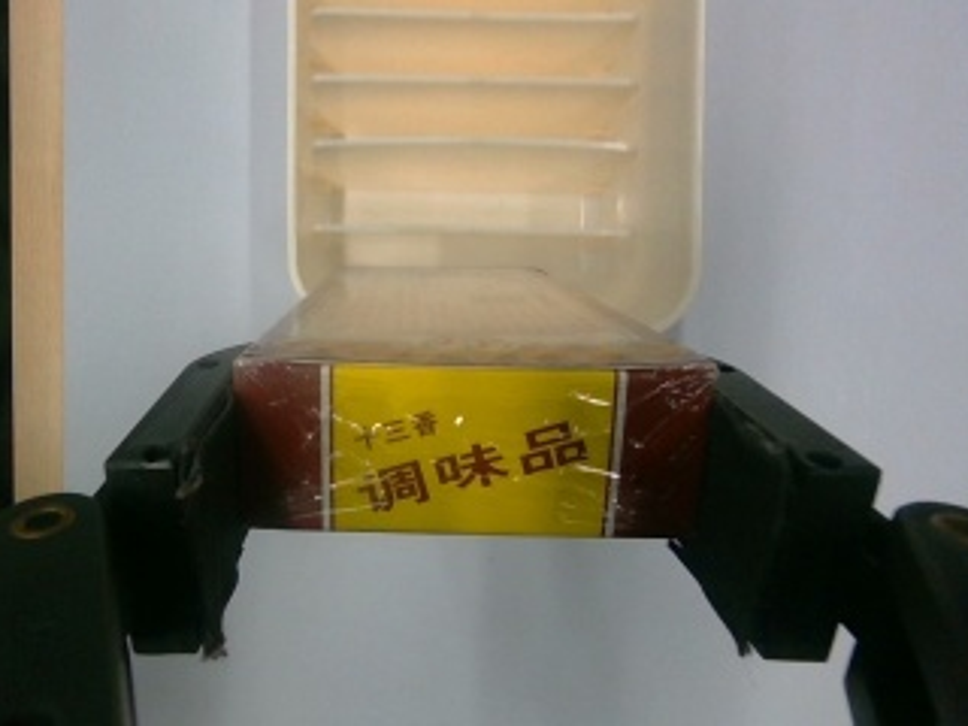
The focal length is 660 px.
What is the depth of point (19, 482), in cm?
33.3
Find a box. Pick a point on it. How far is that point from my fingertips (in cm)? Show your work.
Where the fingertips would meet: at (441, 400), depth ≈ 11.2 cm
Box: at (467, 406), depth ≈ 7.3 cm
Ahead = object depth - fingertip depth = 7.3 - 11.2 = -3.9 cm
Right of the fingertips ≈ 0.0 cm
Down from the fingertips ≈ -0.2 cm
Distance = sqrt(ahead^2 + right^2 + down^2) = sqrt((-3.9)^2 + 0.0^2 + (-0.2)^2) = 3.9 cm
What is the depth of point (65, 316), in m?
0.313
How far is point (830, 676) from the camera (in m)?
0.328
